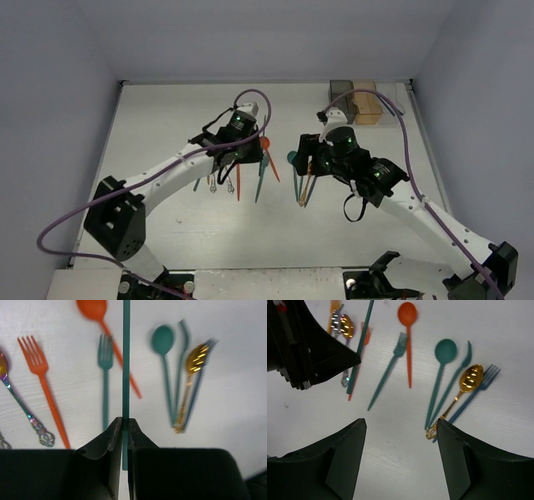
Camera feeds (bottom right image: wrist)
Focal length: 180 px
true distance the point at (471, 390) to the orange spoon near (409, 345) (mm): 151
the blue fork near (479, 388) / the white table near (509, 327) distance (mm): 122
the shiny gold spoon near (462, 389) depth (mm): 321
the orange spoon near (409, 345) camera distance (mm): 360
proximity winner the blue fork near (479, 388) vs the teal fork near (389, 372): blue fork
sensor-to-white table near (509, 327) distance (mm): 311
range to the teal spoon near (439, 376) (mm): 337
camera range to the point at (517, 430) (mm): 296
